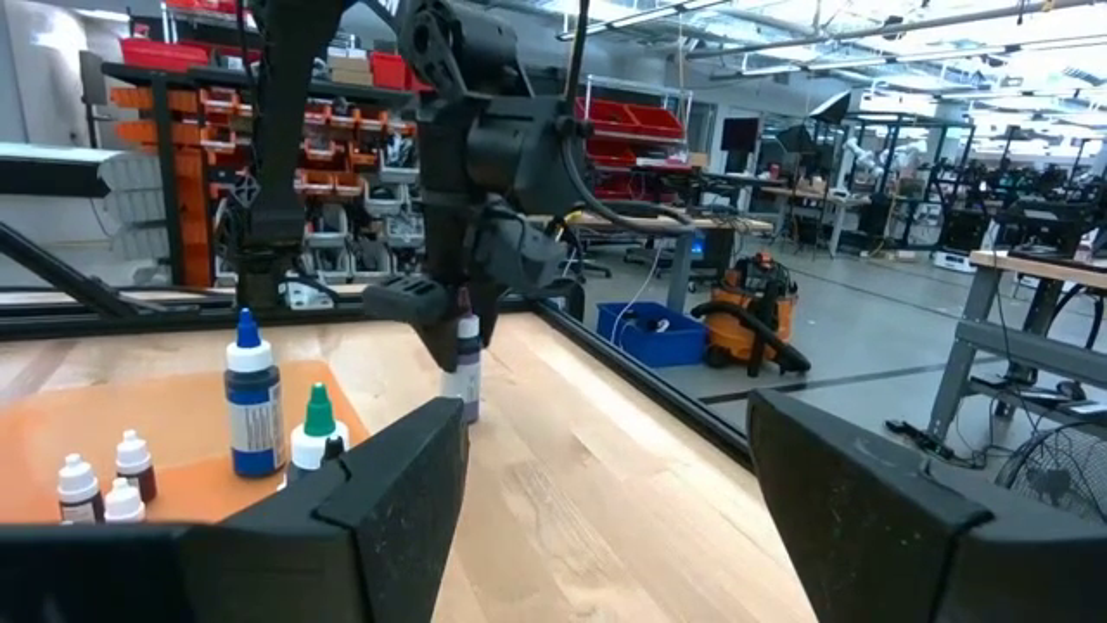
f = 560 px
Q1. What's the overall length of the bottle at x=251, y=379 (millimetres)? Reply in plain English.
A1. In the real world, the longest dimension of the bottle at x=251, y=379 is about 120 millimetres.

